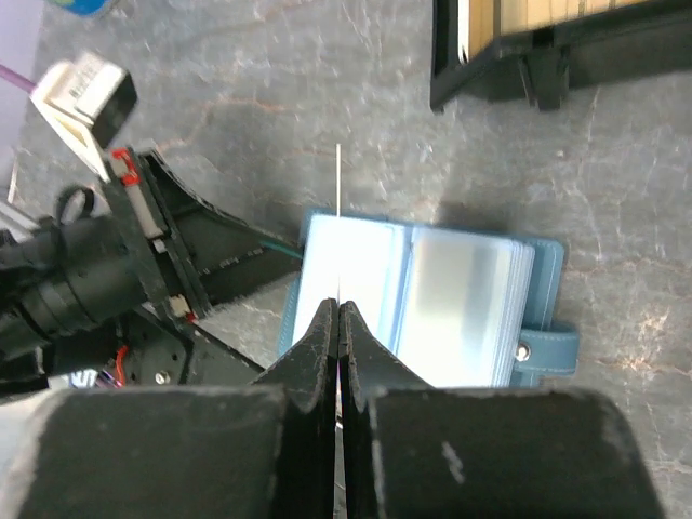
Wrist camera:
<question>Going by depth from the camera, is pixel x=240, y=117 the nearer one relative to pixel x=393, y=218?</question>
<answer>nope</answer>
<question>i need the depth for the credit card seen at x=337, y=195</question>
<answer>28.3 centimetres</answer>
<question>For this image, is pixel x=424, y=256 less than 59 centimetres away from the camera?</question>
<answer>yep</answer>
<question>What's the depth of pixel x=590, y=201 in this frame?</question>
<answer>21.5 centimetres</answer>
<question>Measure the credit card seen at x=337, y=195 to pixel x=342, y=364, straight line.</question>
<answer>20.2 centimetres</answer>
